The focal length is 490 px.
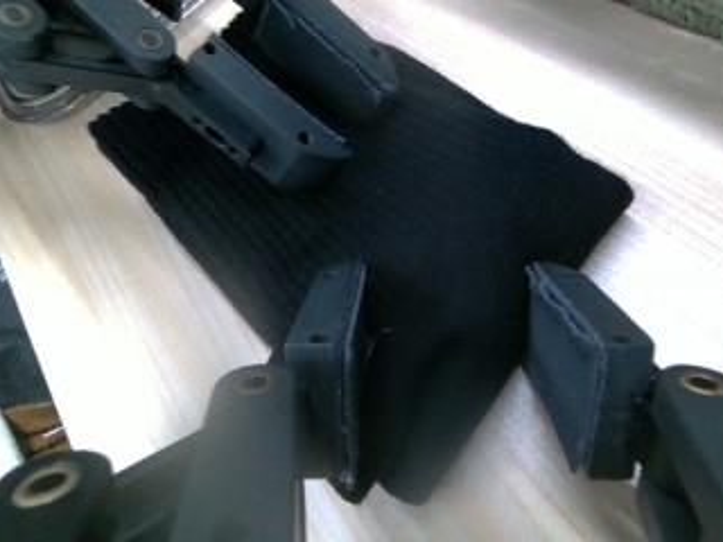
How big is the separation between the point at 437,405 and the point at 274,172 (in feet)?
0.23

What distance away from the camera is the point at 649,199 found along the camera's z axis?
11.1cm

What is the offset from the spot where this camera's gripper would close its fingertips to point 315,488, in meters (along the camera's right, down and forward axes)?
(-0.029, 0.043, 0.001)

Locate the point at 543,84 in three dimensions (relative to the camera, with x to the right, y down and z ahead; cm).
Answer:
(5.2, -5.3, 13.6)

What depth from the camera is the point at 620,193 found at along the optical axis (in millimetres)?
103

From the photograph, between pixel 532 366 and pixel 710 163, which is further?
pixel 710 163

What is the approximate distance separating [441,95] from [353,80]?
0.078 ft

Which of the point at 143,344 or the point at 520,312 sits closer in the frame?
the point at 520,312

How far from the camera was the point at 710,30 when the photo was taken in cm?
12.0

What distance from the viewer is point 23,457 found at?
0.717 feet

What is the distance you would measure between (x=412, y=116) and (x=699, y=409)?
3.73 inches

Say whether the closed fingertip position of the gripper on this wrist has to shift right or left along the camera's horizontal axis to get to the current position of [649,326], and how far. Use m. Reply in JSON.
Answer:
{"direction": "right", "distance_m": 0.043}

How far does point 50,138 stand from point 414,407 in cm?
20.0

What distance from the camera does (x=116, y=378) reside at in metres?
0.15

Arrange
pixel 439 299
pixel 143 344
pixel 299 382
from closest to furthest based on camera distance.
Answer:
1. pixel 299 382
2. pixel 439 299
3. pixel 143 344

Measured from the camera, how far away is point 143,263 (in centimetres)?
16.3

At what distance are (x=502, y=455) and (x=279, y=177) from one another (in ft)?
0.27

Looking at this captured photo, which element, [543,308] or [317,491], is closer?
[543,308]

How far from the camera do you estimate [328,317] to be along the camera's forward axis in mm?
77

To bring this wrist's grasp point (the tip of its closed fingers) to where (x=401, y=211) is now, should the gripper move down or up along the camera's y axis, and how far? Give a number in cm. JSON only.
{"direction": "up", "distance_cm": 1.9}

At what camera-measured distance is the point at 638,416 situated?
65mm

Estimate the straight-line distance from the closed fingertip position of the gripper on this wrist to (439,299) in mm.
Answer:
18

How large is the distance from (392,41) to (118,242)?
0.375 ft

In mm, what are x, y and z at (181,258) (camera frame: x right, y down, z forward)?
(-55, -4, 158)

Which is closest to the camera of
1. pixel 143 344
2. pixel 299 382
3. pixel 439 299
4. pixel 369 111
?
pixel 299 382

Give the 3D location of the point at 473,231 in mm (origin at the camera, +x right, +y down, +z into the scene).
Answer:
(23, -8, 98)

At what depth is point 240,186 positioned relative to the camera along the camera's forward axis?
0.14 metres
